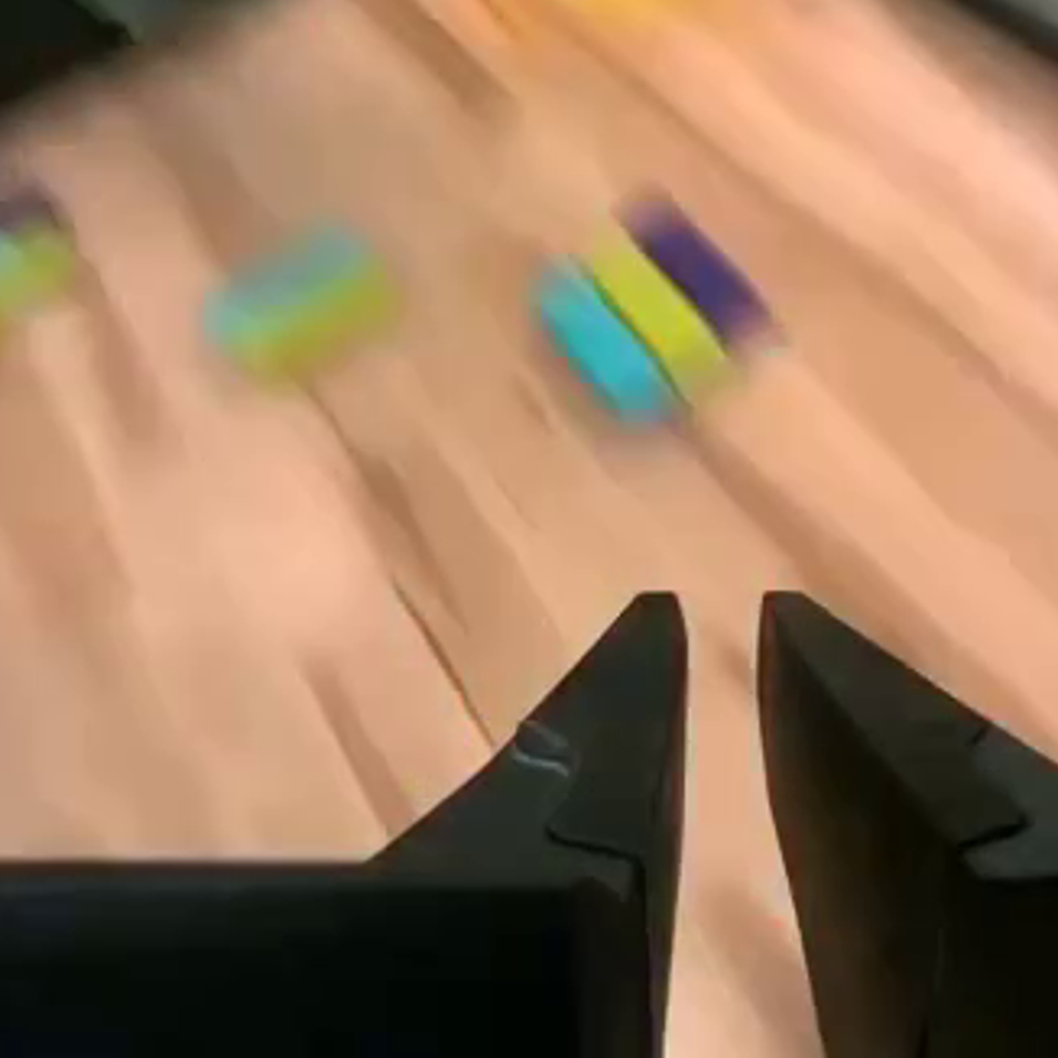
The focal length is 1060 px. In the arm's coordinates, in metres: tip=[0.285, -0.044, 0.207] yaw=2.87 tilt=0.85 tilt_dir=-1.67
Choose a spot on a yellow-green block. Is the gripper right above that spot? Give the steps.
Yellow-green block: at (640, 293)
Spot straight below the gripper: (829, 883)
Gap right in the image: about -0.057 m
Gap up in the image: about 0.222 m
Image right, in the arm's axes = (cos(yaw), sin(yaw)) = (cos(2.87), sin(2.87)) = (-0.963, 0.268)
Image up, in the arm's axes = (-sin(yaw), cos(yaw)) = (-0.268, -0.963)
Move = gap right * image right + gap up * image up = -0.057 * (-0.963, 0.268) + 0.222 * (-0.268, -0.963) = (-0.005, -0.229) m
New position = tip + move = (0.285, -0.044) + (-0.005, -0.229) = (0.280, -0.273) m
Length of the move = sqrt((-0.005)^2 + (-0.229)^2) = 0.229 m
Lined up (within 0.02 m)? 0.229 >= 0.02, so no
